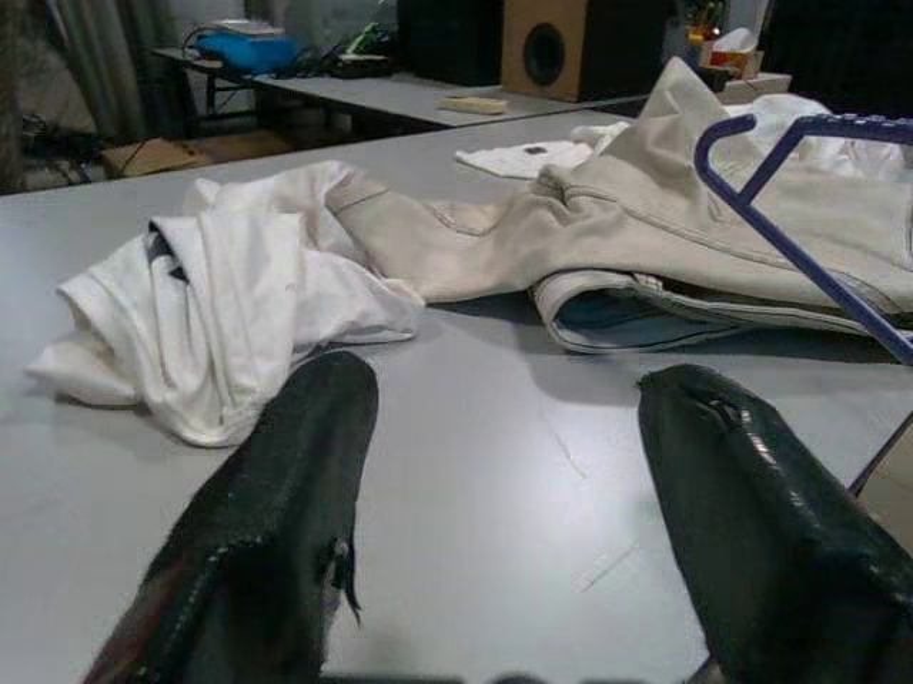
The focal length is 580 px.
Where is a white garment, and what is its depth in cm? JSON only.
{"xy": [197, 317], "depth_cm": 29.4}
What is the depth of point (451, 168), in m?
0.69
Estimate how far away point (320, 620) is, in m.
0.07
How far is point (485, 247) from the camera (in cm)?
44.0
